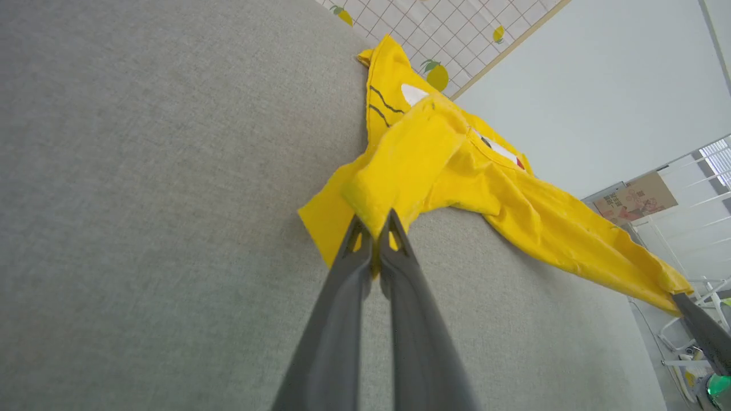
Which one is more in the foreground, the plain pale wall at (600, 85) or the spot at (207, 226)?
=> the spot at (207, 226)
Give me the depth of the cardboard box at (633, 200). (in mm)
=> 2250 millimetres
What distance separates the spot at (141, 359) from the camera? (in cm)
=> 11.0 centimetres
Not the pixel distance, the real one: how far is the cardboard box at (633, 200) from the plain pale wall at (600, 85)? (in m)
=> 1.888 metres
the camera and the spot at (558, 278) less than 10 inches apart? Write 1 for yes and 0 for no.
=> 0
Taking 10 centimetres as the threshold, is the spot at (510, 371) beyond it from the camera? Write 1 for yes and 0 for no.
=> 1
